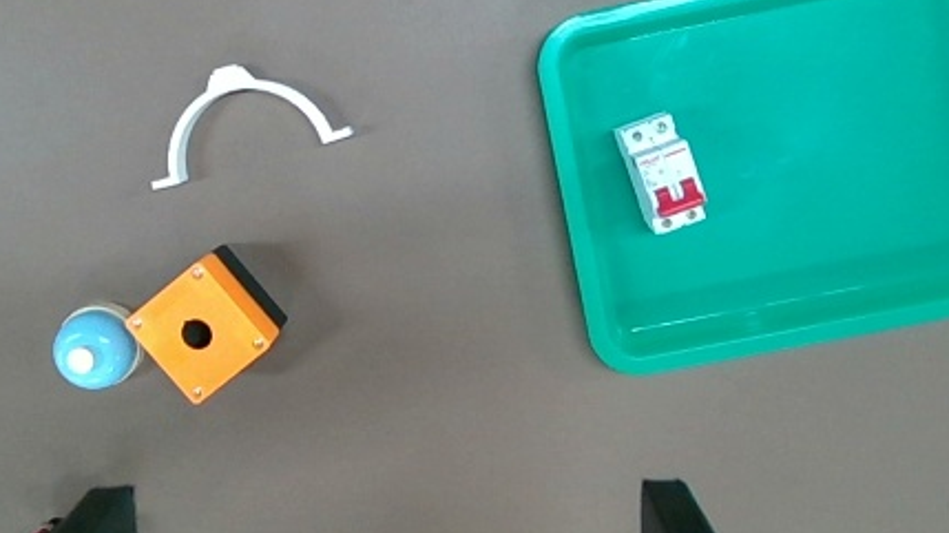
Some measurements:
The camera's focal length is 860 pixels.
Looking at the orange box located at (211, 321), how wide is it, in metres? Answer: 0.087 m or so.
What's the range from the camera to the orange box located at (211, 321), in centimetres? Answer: About 59.1 cm from the camera.
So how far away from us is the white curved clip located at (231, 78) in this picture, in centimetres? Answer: Estimated at 61.4 cm.
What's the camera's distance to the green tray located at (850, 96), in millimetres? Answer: About 612 mm from the camera.
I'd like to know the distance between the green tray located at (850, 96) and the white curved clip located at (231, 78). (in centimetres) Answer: Roughly 44.5 cm.
